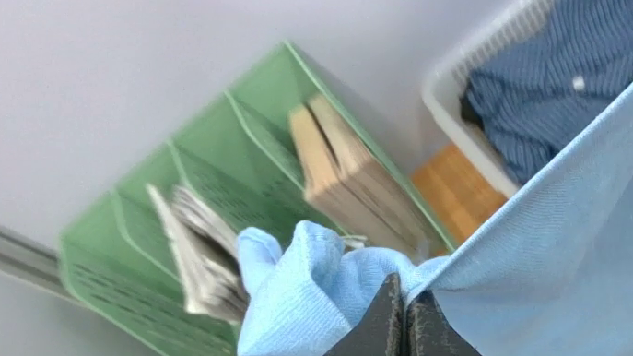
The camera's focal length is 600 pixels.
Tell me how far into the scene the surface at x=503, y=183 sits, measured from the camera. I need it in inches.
23.5
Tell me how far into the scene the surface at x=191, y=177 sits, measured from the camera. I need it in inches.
24.7
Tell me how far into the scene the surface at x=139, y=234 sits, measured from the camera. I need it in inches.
24.9
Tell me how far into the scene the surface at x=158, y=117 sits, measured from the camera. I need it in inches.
25.8
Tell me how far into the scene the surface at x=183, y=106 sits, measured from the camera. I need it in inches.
25.9
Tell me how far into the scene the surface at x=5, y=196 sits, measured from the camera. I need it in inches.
25.7
